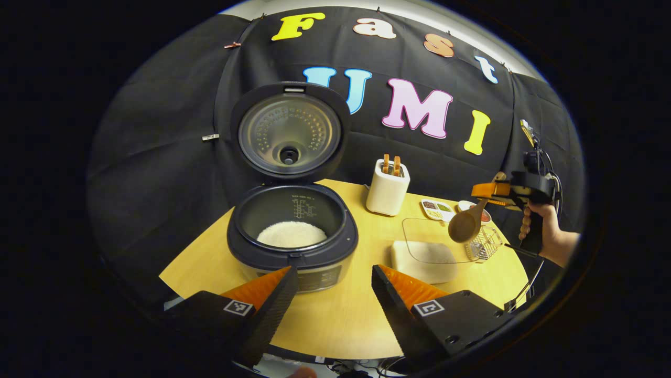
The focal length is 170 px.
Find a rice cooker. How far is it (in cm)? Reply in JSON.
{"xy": [294, 235], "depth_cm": 37.1}
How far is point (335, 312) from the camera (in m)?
0.245
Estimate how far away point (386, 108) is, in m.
0.667
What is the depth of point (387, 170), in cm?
54.7
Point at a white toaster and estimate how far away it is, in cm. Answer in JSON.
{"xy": [388, 187], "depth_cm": 52.2}
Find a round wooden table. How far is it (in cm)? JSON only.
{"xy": [341, 315], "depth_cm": 23.8}
